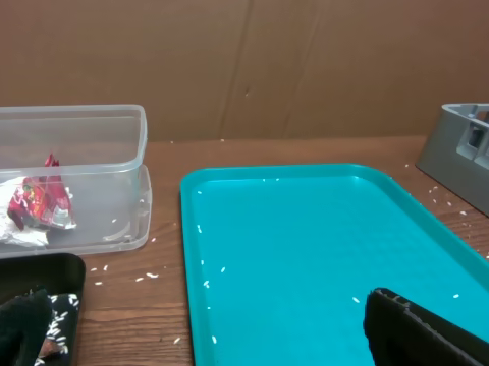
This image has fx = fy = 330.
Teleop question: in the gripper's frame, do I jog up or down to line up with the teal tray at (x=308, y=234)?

down

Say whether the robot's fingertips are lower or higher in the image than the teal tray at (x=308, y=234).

lower

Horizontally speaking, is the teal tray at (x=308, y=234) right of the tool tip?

yes

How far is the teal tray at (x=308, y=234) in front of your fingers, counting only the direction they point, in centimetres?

about 25.0 cm

